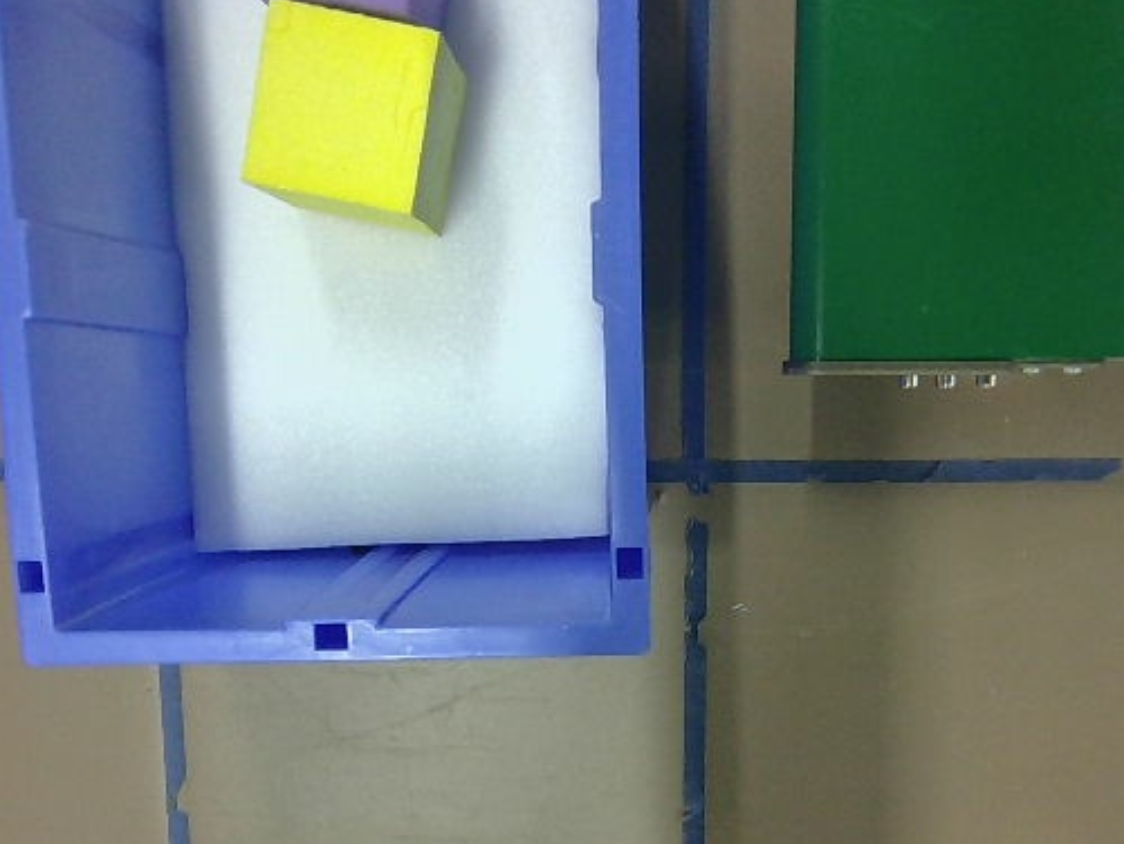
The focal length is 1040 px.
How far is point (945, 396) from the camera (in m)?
0.445
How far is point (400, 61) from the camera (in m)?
0.349
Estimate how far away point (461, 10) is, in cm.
39.7
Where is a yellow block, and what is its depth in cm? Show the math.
Pixel: (351, 113)
Edge pixels: (255, 97), (456, 134)
Apparent size = √((456 - 255)² + (134 - 97)²) = 204 px
Physical size ≈ 7.0 cm
Distance = focal length × physical size / apparent size = 1040 × 7.0 / 204 = 35.7 cm
